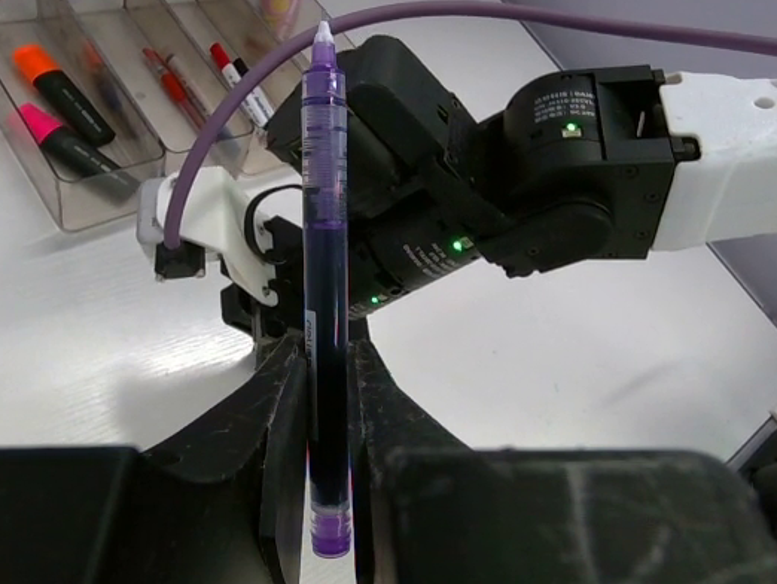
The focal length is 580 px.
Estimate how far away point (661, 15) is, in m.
0.76
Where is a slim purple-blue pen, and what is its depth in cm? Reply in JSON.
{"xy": [323, 82], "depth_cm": 12.4}
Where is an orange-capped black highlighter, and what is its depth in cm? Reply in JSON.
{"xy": [42, 72], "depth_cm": 47.0}
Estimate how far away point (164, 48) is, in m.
0.55
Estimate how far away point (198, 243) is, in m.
0.27
